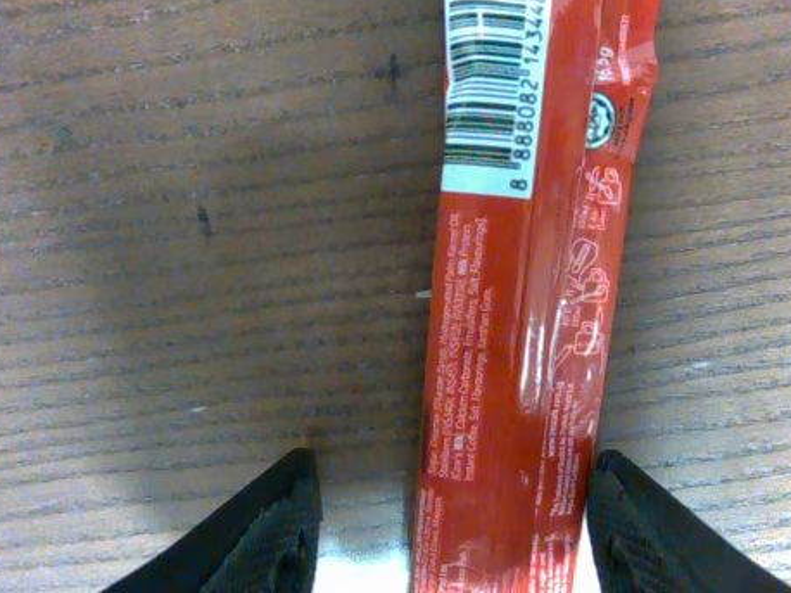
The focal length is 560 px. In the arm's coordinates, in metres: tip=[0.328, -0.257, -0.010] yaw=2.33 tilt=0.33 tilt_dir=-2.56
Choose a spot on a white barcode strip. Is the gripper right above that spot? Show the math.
White barcode strip: pixel (498, 2)
Where the gripper would land: (444, 480)
Offset right in the image ~ 0.006 m
Offset up in the image ~ 0.074 m
Image right, in the arm's axes = (cos(yaw), sin(yaw)) = (cos(2.33), sin(2.33)) = (-0.688, 0.725)
Image up, in the arm's axes = (-sin(yaw), cos(yaw)) = (-0.725, -0.688)
Move = offset right * image right + offset up * image up = 0.006 * (-0.688, 0.725) + 0.074 * (-0.725, -0.688) = (-0.058, -0.047) m
New position = tip + move = (0.328, -0.257) + (-0.058, -0.047) = (0.270, -0.304) m
Length of the move = sqrt((-0.058)**2 + (-0.047)**2) = 0.075 m
Lined up (within 0.02 m)? 0.075 >= 0.02, so no
